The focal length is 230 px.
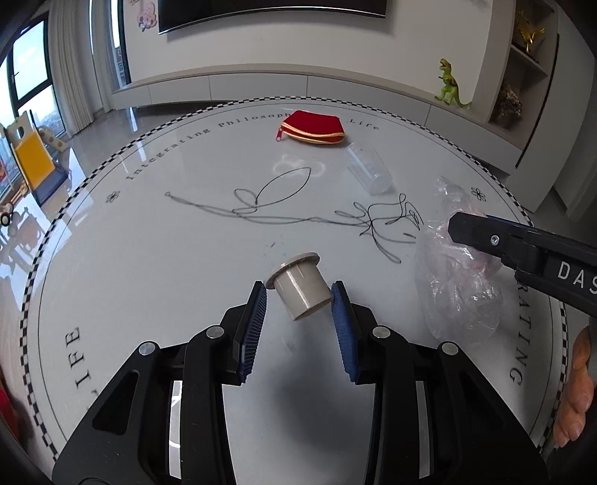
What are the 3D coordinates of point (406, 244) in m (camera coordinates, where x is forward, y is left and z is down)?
(0.201, -0.099, 0.006)

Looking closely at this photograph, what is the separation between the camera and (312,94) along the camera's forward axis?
1036mm

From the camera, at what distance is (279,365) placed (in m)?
0.132

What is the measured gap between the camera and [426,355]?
0.066m

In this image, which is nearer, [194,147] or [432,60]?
[194,147]

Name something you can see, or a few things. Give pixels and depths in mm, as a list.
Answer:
- small grey flanged plastic tube [300, 293]: 103 mm

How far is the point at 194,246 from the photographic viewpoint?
0.616ft

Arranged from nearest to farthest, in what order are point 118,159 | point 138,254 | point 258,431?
point 258,431
point 138,254
point 118,159

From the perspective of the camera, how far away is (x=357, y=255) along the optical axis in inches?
7.50

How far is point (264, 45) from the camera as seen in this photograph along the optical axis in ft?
3.541

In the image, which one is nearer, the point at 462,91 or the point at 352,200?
the point at 352,200

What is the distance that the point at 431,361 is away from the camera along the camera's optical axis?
0.205 ft

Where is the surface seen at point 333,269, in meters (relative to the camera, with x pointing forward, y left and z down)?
(0.181, -0.026, 0.025)

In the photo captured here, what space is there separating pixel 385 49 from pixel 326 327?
4.696ft

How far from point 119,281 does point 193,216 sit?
0.098 metres

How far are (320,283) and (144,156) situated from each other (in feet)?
1.150

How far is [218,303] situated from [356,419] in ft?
0.409

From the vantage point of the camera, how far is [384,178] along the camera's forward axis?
10.30 inches
